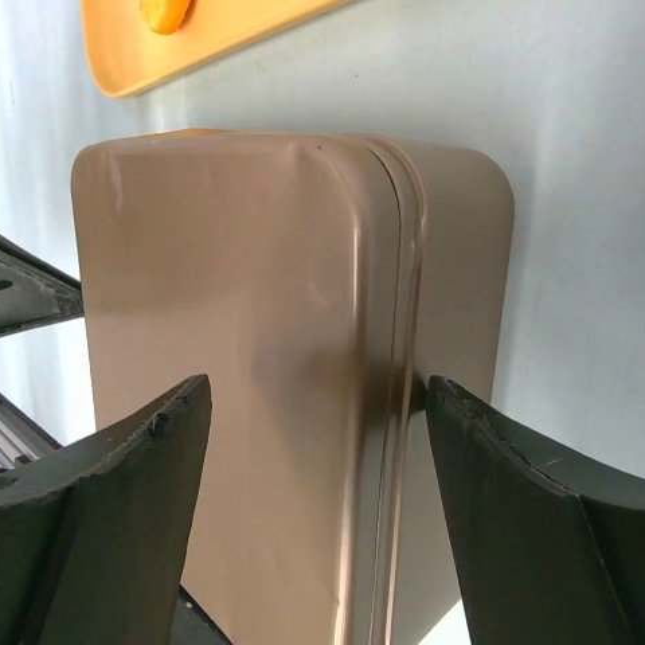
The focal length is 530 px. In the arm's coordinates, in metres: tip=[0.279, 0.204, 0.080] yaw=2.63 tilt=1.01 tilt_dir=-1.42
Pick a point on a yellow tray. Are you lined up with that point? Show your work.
Yellow tray: pixel (129, 57)
Where the gripper would land if lowered vertically: (317, 385)
Gap right in the picture ≈ -0.199 m
Gap up in the picture ≈ 0.146 m
Picture right, in the arm's axes = (cos(yaw), sin(yaw)) = (cos(2.63), sin(2.63)) = (-0.872, 0.490)
Picture up, in the arm's axes = (-sin(yaw), cos(yaw)) = (-0.490, -0.872)
Move = gap right * picture right + gap up * picture up = -0.199 * (-0.872, 0.490) + 0.146 * (-0.490, -0.872) = (0.102, -0.225) m
Target = tip + move = (0.279, 0.204) + (0.102, -0.225) = (0.381, -0.021) m
Length of the move = sqrt(0.102^2 + (-0.225)^2) = 0.247 m
Lined up (within 0.02 m)? 0.247 >= 0.02, so no
